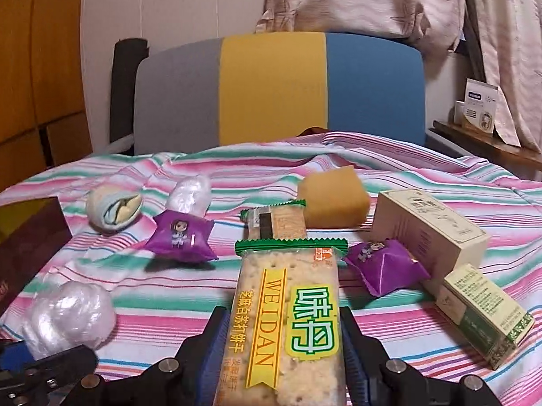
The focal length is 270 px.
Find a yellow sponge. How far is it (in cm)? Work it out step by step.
Position in the image: (337, 200)
Edge pixels: (305, 206), (367, 193)
Size in pixels = sqrt((367 - 305)**2 + (206 - 193)**2) = 63 px
Actual size ~ 6.2 cm
Distance = focal length * actual size / size in pixels = 270 * 6.2 / 63 = 26.6 cm
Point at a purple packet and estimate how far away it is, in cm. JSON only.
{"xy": [386, 267], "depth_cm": 17.2}
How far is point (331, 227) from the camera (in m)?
0.258
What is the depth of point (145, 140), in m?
0.919
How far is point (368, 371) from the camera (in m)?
0.075
